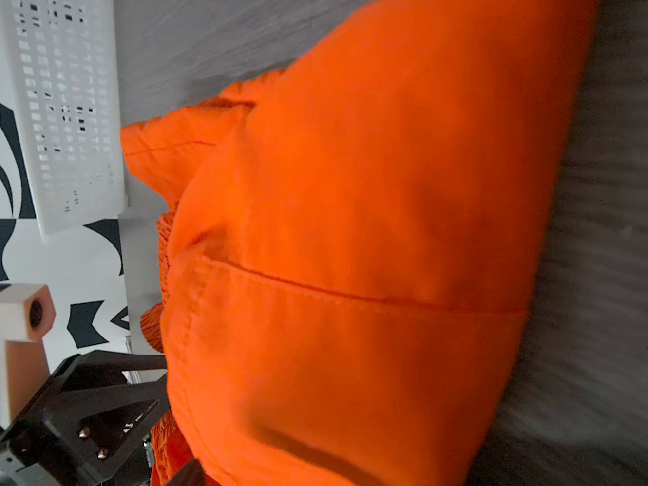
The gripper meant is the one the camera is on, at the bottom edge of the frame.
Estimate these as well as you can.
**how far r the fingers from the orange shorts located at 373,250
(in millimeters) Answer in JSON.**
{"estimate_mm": 68}

